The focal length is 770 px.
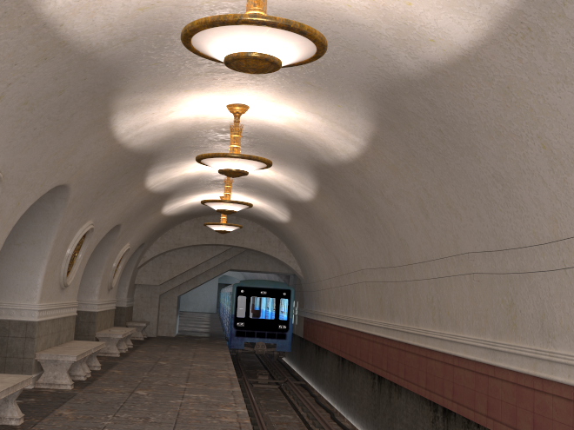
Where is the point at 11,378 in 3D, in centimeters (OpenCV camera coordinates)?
(-296, 176, 829)

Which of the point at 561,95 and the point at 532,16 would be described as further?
the point at 561,95

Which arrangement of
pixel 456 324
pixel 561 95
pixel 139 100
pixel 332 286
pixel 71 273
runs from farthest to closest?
1. pixel 332 286
2. pixel 71 273
3. pixel 456 324
4. pixel 139 100
5. pixel 561 95

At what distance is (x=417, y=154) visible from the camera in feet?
28.4

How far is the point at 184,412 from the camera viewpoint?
10018mm

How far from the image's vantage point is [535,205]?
265 inches

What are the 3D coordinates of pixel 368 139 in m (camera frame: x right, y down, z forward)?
(1.00, -0.93, 9.51)

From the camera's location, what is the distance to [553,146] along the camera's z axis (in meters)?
5.94

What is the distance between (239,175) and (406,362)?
164 inches

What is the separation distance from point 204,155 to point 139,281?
51.9 feet

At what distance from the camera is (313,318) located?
2262 cm

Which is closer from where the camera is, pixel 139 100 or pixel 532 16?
pixel 532 16

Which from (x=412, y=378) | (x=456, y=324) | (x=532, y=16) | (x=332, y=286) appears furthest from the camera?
(x=332, y=286)

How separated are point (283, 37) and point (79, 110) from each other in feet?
12.5

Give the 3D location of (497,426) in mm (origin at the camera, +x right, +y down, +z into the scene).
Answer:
(2177, 2181, 8089)

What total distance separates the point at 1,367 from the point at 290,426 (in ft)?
23.3

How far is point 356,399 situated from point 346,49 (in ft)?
34.5

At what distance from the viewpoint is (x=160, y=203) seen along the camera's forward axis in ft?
58.4

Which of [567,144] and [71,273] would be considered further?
[71,273]

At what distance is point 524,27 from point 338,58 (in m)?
2.60

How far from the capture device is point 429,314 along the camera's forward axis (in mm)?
10758

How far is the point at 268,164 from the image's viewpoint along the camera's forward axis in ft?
32.6

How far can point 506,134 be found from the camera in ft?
21.3
